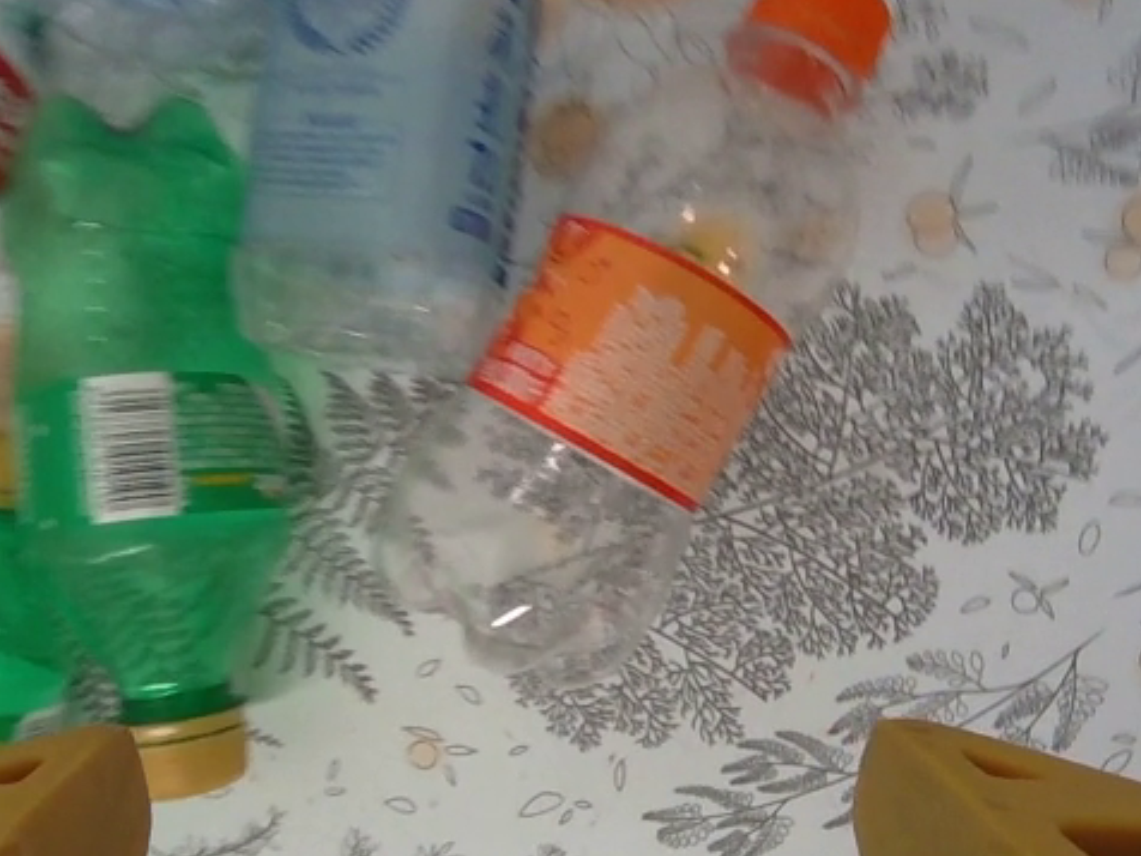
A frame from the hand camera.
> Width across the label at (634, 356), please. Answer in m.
0.051 meters
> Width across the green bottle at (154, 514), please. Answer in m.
0.056 meters
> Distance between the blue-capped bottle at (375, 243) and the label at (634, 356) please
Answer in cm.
6.1 centimeters
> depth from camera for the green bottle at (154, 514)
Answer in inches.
7.8 inches
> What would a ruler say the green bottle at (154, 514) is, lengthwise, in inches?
5.9 inches
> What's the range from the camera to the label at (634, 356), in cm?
17.9 centimeters
